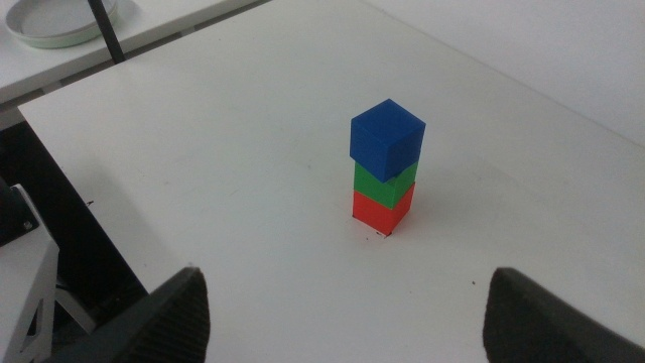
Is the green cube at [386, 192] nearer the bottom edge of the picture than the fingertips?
no

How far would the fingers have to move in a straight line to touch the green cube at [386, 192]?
14.0 inches

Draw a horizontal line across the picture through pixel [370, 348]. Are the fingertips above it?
yes

